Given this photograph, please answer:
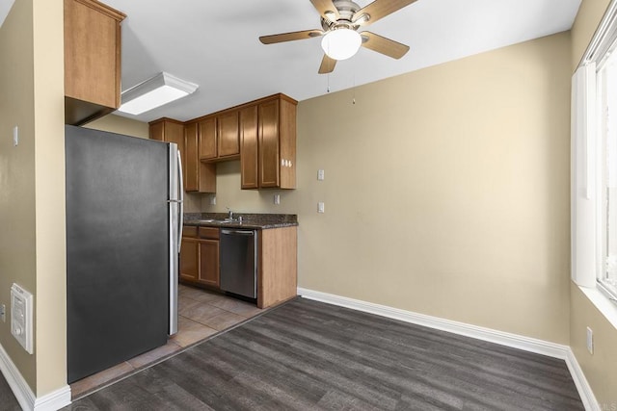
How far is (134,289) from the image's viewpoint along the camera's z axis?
6.75ft

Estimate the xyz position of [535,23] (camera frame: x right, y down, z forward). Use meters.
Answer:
(1.66, -1.33, 2.03)

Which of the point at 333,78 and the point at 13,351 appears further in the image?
the point at 333,78

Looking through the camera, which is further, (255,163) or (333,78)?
(255,163)

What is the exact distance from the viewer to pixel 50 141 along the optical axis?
1.57 meters

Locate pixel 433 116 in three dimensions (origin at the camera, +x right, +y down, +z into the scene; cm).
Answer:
(120, -85, 266)

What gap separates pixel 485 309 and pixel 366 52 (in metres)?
2.47

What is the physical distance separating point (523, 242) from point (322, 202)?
1.99 metres

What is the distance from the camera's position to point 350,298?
3176 mm

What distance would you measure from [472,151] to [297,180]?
201 centimetres

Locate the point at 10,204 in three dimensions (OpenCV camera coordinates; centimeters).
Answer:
(-202, -1, 188)

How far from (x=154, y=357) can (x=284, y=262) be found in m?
1.65

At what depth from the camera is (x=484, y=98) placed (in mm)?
2414

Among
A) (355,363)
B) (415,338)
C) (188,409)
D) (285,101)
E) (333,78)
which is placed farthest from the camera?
(285,101)

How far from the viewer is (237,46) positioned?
2359 millimetres

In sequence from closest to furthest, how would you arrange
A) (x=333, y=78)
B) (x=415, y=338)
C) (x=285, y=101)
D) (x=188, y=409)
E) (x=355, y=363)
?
1. (x=188, y=409)
2. (x=355, y=363)
3. (x=415, y=338)
4. (x=333, y=78)
5. (x=285, y=101)

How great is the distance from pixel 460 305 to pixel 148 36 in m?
3.48

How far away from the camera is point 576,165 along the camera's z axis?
186cm

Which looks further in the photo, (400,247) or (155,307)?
(400,247)

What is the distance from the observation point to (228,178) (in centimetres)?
452

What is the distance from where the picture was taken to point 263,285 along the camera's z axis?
3102 millimetres

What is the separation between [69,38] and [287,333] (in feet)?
8.70

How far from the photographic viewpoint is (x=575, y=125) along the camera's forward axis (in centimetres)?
186
